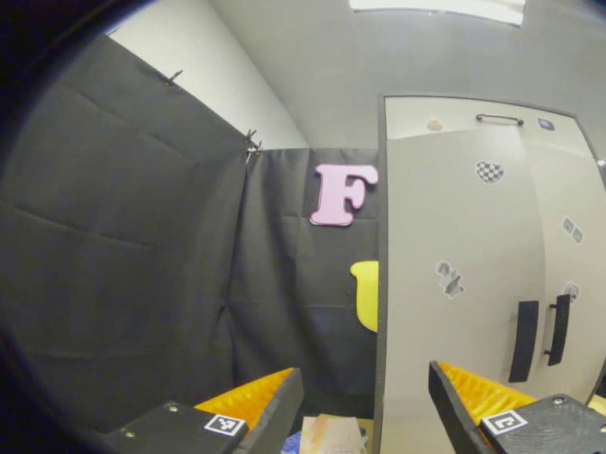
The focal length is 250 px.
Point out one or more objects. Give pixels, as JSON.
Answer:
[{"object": "cabinet", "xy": [483, 271]}]

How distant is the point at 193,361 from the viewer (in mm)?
684

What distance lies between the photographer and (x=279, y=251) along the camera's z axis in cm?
99.9

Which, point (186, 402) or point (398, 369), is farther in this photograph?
point (186, 402)

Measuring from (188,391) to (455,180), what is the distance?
101.9 centimetres

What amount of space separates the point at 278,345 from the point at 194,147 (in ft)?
3.100

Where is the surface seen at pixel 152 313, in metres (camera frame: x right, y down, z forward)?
(-0.490, 0.286, 0.637)

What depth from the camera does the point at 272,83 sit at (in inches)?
78.87

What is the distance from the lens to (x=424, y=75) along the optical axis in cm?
160.0

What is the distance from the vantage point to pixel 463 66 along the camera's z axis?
4.426 ft

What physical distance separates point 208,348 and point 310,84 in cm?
236.9

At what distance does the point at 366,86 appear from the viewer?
6.289 feet

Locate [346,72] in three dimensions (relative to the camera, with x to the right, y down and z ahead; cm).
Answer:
(28.3, -154.7, 178.4)

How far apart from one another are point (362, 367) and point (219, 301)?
61.5 centimetres

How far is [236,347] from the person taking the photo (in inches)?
33.55

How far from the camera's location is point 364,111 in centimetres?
224.5

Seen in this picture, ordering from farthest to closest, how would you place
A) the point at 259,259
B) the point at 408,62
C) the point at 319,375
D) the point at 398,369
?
1. the point at 408,62
2. the point at 259,259
3. the point at 319,375
4. the point at 398,369

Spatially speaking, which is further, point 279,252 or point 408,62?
point 408,62
